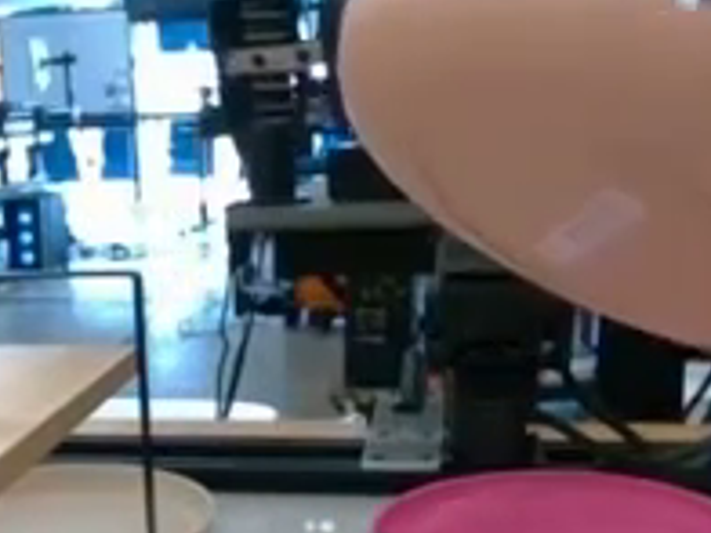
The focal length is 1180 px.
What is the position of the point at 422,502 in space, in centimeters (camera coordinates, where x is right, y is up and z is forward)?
(3.8, -13.6, 67.0)

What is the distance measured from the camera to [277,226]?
112.1cm

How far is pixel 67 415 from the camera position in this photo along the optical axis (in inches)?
16.44

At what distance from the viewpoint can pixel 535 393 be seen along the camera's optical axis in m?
0.762

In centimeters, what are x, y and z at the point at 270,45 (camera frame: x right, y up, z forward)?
(-8.5, 20.9, 115.6)

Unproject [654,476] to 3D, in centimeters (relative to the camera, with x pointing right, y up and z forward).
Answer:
(18.9, -13.5, 75.5)

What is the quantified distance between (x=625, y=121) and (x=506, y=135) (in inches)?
1.32

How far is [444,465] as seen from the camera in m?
0.765

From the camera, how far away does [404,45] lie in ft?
1.101

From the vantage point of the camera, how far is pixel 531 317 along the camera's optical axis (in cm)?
73.4

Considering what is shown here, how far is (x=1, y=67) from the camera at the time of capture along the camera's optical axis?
14.920 feet

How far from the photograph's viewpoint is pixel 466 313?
2.410 feet

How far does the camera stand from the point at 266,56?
1152 millimetres
